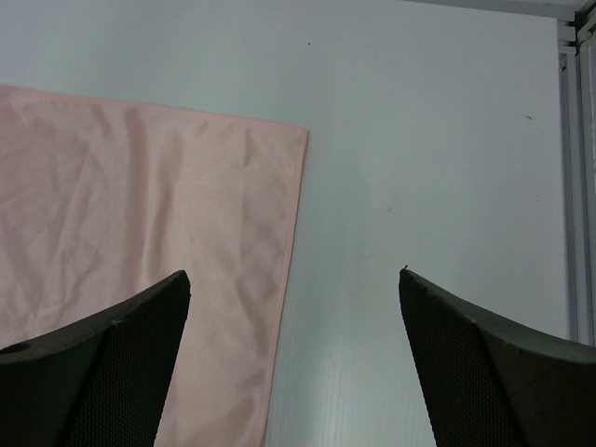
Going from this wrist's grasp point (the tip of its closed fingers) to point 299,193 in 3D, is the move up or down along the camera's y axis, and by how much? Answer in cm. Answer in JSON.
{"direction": "up", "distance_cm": 5.3}

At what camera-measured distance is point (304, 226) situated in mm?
366

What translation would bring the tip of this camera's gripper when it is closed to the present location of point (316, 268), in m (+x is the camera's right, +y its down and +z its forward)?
(0.021, 0.022, 0.209)

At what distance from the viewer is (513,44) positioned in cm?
41.4

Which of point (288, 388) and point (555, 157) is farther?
point (555, 157)

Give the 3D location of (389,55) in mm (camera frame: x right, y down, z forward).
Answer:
(106, -192, 411)

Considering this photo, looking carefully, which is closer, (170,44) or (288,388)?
(288,388)

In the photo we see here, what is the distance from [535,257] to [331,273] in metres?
0.20

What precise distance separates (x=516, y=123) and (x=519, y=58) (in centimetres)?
8.3

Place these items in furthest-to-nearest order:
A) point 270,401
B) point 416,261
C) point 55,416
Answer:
point 416,261, point 270,401, point 55,416

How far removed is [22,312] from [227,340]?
0.651ft

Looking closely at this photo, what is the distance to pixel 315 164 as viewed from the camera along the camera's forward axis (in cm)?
38.1

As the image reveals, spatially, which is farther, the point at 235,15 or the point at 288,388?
the point at 235,15

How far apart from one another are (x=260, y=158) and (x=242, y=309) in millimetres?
154

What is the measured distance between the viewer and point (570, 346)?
0.07 meters

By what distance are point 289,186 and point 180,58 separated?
198 millimetres

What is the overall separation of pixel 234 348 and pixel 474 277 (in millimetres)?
242

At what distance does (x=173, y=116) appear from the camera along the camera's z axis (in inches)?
15.41

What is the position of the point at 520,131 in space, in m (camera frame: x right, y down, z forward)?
(0.242, -0.100, 0.389)

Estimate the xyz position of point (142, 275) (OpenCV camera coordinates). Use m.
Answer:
(-0.150, 0.049, 0.352)

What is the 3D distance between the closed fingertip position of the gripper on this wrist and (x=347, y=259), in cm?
21.7

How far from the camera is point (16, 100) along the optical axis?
399 millimetres

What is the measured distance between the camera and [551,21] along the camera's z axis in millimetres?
421

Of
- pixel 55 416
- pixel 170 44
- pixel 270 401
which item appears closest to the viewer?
pixel 55 416

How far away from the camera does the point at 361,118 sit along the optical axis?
39.3 centimetres

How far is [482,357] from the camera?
82 mm

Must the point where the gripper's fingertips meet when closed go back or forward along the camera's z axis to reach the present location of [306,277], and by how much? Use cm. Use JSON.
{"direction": "forward", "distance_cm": 20.7}
